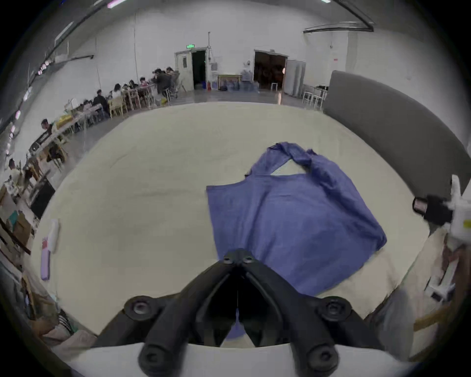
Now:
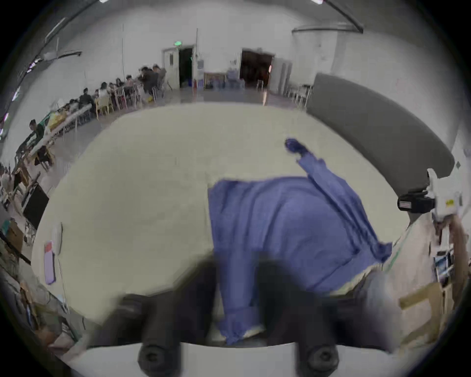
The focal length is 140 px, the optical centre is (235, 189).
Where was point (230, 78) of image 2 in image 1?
[244, 80]
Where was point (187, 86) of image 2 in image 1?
[201, 88]
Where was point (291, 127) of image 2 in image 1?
[306, 127]
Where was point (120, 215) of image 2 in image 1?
[115, 218]
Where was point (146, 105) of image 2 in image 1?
[160, 106]
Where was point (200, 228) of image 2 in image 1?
[201, 241]
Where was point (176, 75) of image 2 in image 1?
[189, 78]
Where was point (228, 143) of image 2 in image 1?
[241, 142]
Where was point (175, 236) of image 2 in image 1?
[171, 249]
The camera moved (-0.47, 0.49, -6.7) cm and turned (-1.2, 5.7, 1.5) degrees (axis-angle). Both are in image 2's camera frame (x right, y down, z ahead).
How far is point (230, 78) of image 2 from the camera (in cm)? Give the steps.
In image 1: (244, 80)
Lens distortion: too large to triangulate
Estimated depth ~ 481.9 cm
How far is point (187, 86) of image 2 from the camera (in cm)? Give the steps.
In image 1: (201, 88)
Lens distortion: too large to triangulate
Estimated depth ~ 523.9 cm
